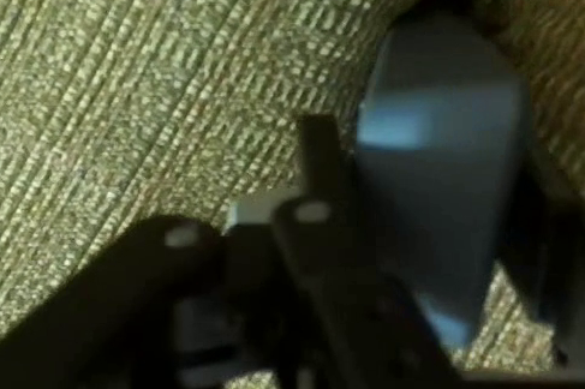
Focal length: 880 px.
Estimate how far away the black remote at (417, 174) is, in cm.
14.2
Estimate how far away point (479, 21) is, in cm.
22.7
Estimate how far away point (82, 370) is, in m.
0.093
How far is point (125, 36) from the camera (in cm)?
20.6
